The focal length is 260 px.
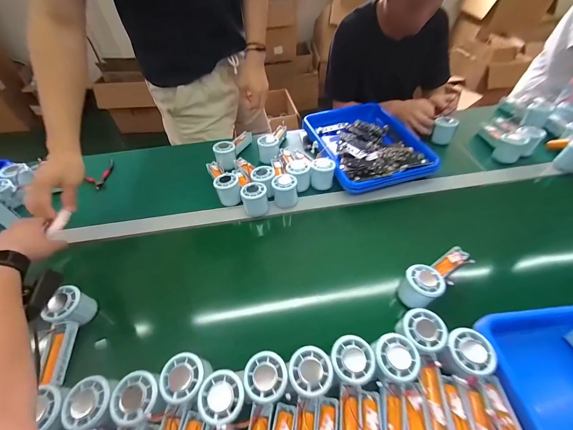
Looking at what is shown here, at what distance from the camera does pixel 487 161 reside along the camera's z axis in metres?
0.743

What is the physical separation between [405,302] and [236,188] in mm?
411

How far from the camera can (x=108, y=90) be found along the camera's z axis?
2072mm

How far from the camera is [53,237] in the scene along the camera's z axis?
0.471 metres

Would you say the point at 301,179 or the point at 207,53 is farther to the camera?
the point at 207,53

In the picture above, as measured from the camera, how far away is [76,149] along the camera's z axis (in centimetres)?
52.7

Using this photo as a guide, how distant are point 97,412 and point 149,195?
559 millimetres

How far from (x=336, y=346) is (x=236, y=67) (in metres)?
0.777

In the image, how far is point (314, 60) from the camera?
2.504m

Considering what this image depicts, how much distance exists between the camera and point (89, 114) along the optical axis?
2089mm

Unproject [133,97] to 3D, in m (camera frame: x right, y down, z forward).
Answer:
(-1.239, -0.952, 2.147)

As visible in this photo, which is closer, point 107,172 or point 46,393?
point 46,393

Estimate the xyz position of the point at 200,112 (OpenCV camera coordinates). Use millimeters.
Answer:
(-252, -301, 781)

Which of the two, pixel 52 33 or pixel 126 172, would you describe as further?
pixel 126 172

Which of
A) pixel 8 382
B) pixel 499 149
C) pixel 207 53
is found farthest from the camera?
pixel 207 53

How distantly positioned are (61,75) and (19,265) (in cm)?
39.3

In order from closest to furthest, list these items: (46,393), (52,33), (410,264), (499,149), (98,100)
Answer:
(46,393) → (52,33) → (499,149) → (410,264) → (98,100)

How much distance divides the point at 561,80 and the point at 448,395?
4.425ft

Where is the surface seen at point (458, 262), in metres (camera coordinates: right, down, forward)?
(0.302, 0.084, 0.465)

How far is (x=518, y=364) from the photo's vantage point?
44.4 cm

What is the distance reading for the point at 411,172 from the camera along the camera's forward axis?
635 millimetres

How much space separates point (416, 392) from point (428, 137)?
648mm

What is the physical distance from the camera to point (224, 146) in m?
0.693
